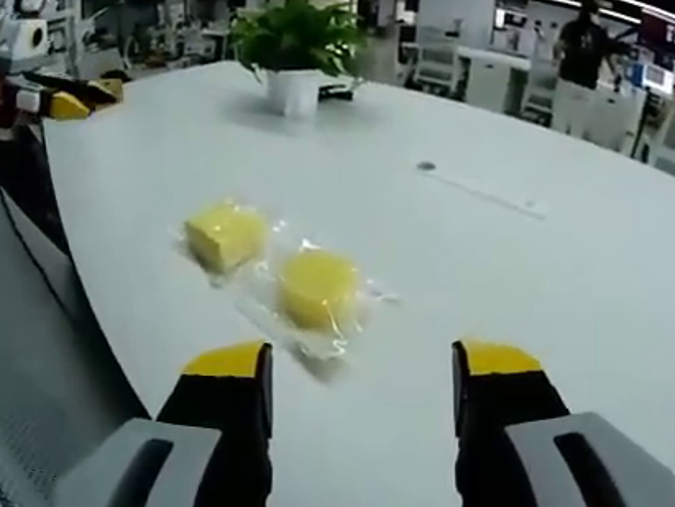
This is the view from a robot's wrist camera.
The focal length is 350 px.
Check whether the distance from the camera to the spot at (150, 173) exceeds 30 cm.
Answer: yes
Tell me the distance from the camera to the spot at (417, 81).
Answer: about 313 cm
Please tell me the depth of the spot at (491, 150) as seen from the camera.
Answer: about 72 cm
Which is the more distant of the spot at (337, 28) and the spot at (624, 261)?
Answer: the spot at (337, 28)
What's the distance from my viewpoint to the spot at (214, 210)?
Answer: about 43 cm
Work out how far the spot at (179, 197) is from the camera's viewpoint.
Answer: about 53 cm
